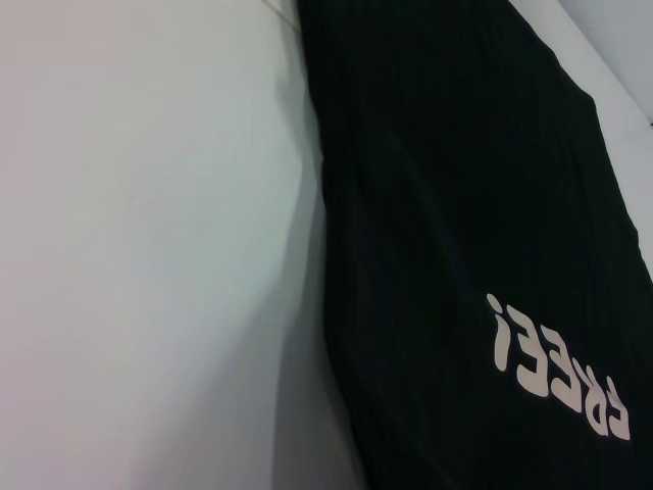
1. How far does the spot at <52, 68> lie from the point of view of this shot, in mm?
~203 mm
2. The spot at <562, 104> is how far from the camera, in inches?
~26.0 in
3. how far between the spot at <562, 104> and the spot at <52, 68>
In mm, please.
~579 mm
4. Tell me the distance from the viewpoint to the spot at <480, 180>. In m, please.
~0.423 m
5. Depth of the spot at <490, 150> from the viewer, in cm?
~45.6 cm
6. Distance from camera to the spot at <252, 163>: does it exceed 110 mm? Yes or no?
yes
